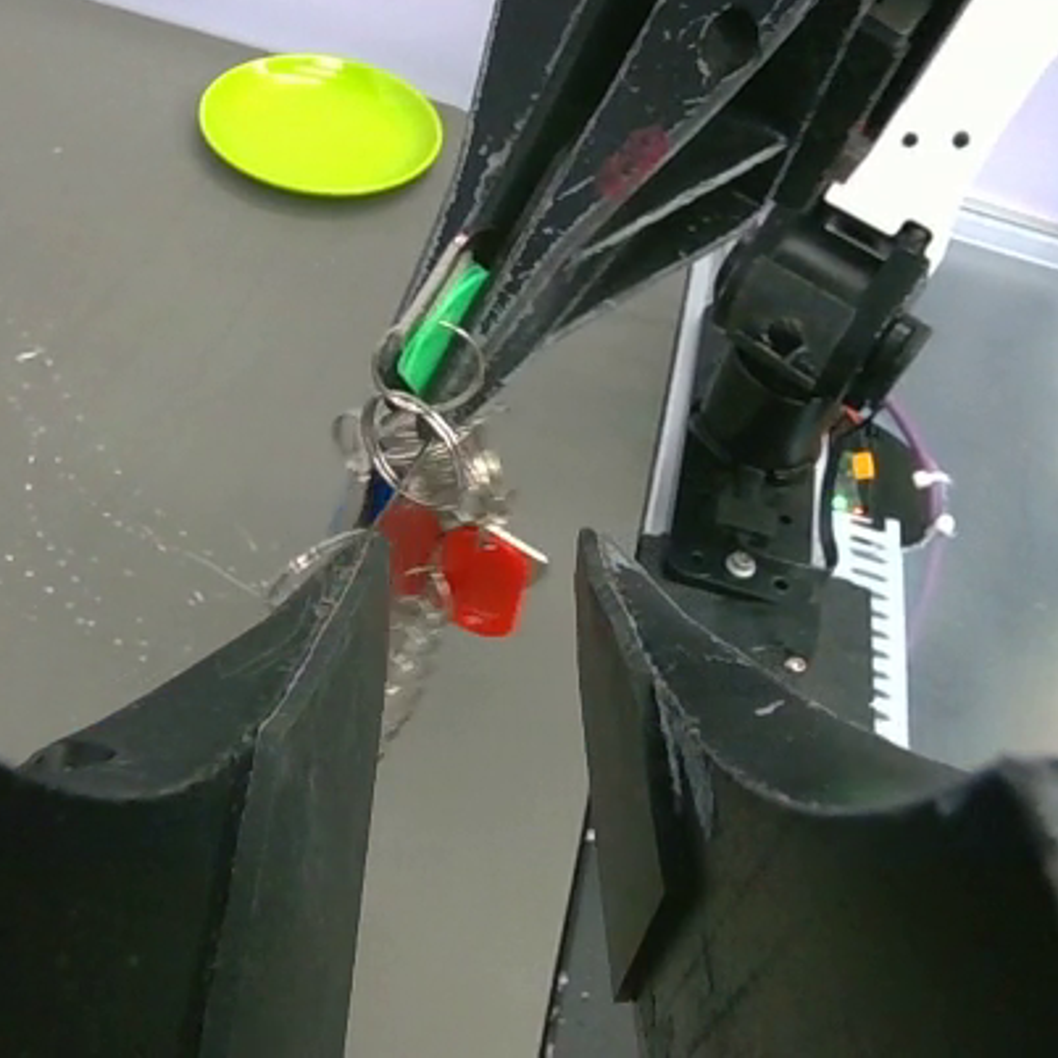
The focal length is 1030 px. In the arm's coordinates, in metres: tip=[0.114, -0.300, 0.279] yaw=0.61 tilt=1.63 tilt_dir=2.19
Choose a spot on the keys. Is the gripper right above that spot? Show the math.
Keys: pixel (453, 559)
Spot straight below the gripper: (362, 1030)
Gap right in the image ≈ -0.002 m
Gap up in the image ≈ 0.013 m
Image right, in the arm's axes = (cos(yaw), sin(yaw)) = (cos(0.61), sin(0.61)) = (0.820, 0.573)
Image up, in the arm's axes = (-sin(yaw), cos(yaw)) = (-0.573, 0.820)
Move = gap right * image right + gap up * image up = -0.002 * (0.820, 0.573) + 0.013 * (-0.573, 0.820) = (-0.009, 0.010) m
Goal = tip + move = (0.114, -0.300) + (-0.009, 0.010) = (0.105, -0.290) m
Distance to move = sqrt((-0.009)^2 + 0.010^2) = 0.013 m
Lined up (within 0.02 m)? 0.013 < 0.02, so yes
